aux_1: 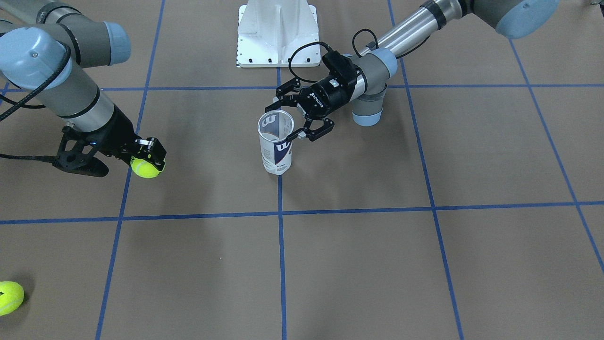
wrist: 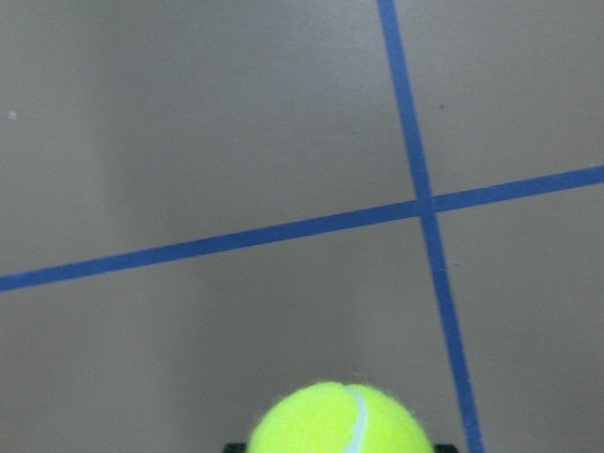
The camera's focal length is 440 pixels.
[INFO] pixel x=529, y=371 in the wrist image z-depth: 26 cm
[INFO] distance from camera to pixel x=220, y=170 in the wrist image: 28 cm
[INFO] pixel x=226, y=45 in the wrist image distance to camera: 28 cm
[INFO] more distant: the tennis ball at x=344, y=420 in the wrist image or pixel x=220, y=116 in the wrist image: pixel x=220, y=116 in the wrist image
